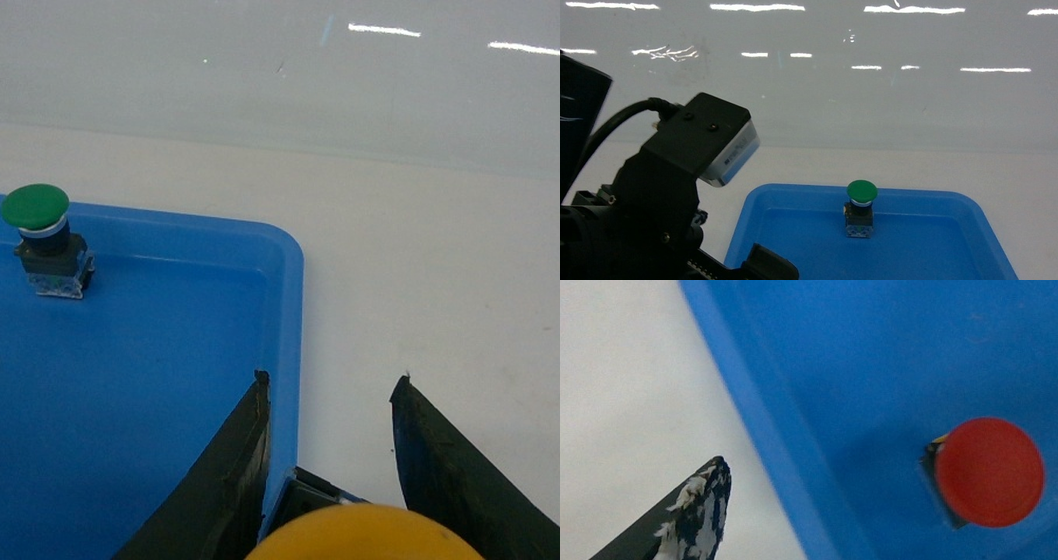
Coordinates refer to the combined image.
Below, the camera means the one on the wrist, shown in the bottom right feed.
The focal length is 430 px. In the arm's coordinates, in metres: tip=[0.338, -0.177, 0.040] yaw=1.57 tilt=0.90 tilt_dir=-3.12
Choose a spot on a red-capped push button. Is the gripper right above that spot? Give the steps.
Red-capped push button: pixel (990, 473)
Where the gripper would land: (903, 506)
Error right in the picture ≈ 0.028 m
Error up in the picture ≈ 0.005 m
Picture right, in the arm's axes = (cos(yaw), sin(yaw)) = (cos(1.57), sin(1.57)) = (0.001, 1.000)
Picture up, in the arm's axes = (-sin(yaw), cos(yaw)) = (-1.000, 0.001)
Move = error right × picture right + error up × picture up = 0.028 × (0.001, 1.000) + 0.005 × (-1.000, 0.001) = (-0.005, 0.028) m
New position = tip + move = (0.338, -0.177) + (-0.005, 0.028) = (0.333, -0.149) m
Distance to move = √((-0.005)² + 0.028²) = 0.028 m
Lined up (within 0.02 m)? 0.028 ≥ 0.02, so no
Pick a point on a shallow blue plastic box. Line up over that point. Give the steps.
Shallow blue plastic box: pixel (790, 417)
Where the gripper would land: (903, 506)
Error right in the picture ≈ -0.058 m
Error up in the picture ≈ 0.046 m
Picture right, in the arm's axes = (cos(yaw), sin(yaw)) = (cos(1.57), sin(1.57)) = (0.001, 1.000)
Picture up, in the arm's axes = (-sin(yaw), cos(yaw)) = (-1.000, 0.001)
Move = error right × picture right + error up × picture up = -0.058 × (0.001, 1.000) + 0.046 × (-1.000, 0.001) = (-0.046, -0.058) m
New position = tip + move = (0.338, -0.177) + (-0.046, -0.058) = (0.292, -0.235) m
Distance to move = √((-0.046)² + (-0.058)²) = 0.074 m
Already lined up (within 0.02 m)? 0.074 ≥ 0.02, so no
